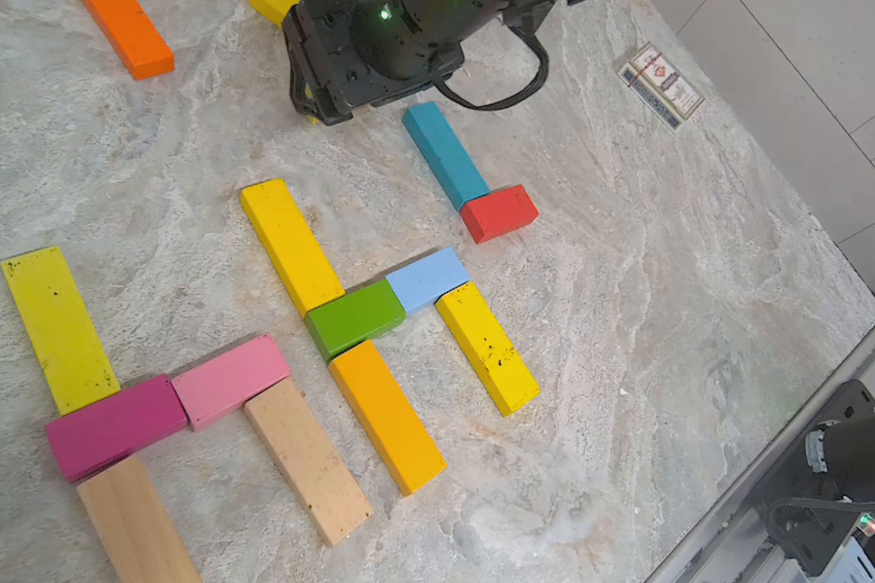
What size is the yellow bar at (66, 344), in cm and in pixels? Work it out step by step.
True size ≈ 8.6 cm
Endpoints: (29, 253), (91, 403)
Apparent size = √((91 - 29)² + (403 - 253)²) = 162 px
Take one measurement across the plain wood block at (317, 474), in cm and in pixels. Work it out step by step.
True size ≈ 8.8 cm
Endpoints: (266, 390), (352, 530)
Apparent size = √((352 - 266)² + (530 - 390)²) = 164 px
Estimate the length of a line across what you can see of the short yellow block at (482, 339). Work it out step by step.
True size ≈ 8.8 cm
Endpoints: (452, 291), (524, 405)
Apparent size = √((524 - 452)² + (405 - 291)²) = 135 px
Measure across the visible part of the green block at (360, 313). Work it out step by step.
True size ≈ 6.0 cm
Endpoints: (313, 338), (396, 296)
Apparent size = √((396 - 313)² + (338 - 296)²) = 93 px
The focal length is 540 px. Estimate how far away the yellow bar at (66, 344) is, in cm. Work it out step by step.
Distance from the camera = focal length · true size / apparent size = 540 · 8.6 / 162 = 28.7 cm
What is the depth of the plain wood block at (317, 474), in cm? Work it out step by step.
Distance from the camera = focal length · true size / apparent size = 540 · 8.8 / 164 = 29.0 cm
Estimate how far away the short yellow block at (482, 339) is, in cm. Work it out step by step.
Distance from the camera = focal length · true size / apparent size = 540 · 8.8 / 135 = 35.2 cm
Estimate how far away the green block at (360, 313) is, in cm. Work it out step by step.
Distance from the camera = focal length · true size / apparent size = 540 · 6.0 / 93 = 34.8 cm
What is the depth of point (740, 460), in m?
0.435
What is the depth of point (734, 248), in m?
0.540
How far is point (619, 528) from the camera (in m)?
0.371
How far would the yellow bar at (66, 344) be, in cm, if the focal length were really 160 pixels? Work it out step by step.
Distance from the camera = focal length · true size / apparent size = 160 · 8.6 / 162 = 8.5 cm
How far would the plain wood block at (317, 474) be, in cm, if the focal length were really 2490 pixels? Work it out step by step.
Distance from the camera = focal length · true size / apparent size = 2490 · 8.8 / 164 = 133.6 cm
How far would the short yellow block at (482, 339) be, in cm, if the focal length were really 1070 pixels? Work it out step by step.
Distance from the camera = focal length · true size / apparent size = 1070 · 8.8 / 135 = 69.7 cm
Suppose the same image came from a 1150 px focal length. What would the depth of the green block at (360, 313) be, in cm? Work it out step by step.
Distance from the camera = focal length · true size / apparent size = 1150 · 6.0 / 93 = 74.2 cm
